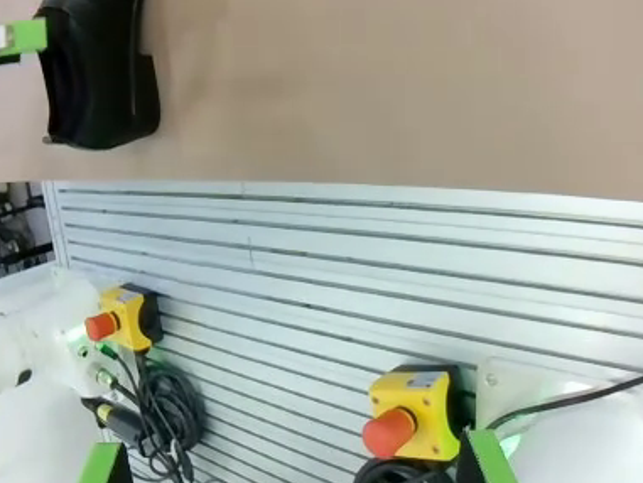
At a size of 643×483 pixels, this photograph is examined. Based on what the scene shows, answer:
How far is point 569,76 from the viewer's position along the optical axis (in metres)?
0.31

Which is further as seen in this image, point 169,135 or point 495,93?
point 169,135

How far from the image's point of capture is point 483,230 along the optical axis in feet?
1.71

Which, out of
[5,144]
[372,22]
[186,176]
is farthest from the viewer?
[5,144]

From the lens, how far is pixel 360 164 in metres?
0.42

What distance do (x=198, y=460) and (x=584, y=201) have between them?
73.8 centimetres

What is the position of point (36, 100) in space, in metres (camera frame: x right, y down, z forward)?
(-0.346, -0.177, 0.680)

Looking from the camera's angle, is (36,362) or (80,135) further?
(36,362)

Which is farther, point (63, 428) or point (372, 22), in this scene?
point (63, 428)

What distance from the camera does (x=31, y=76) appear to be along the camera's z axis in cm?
67.4

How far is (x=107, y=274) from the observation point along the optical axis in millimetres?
954

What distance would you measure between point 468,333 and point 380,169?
22.2 cm

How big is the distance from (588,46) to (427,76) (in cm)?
10.3

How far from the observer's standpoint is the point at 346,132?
417 millimetres

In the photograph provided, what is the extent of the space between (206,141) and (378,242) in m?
0.20

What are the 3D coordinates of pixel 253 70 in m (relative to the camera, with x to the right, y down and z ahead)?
(-0.050, -0.131, 0.452)

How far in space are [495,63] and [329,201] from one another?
11.99 inches

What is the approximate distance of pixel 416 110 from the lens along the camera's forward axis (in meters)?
0.38

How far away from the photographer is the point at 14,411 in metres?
1.63

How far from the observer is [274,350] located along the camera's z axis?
74.1 cm

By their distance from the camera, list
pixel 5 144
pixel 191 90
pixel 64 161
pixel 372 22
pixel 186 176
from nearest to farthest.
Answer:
pixel 372 22 → pixel 191 90 → pixel 186 176 → pixel 64 161 → pixel 5 144

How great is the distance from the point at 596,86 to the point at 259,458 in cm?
69.8

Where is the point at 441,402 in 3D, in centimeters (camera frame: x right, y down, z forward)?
(11.0, 14.5, 53.7)
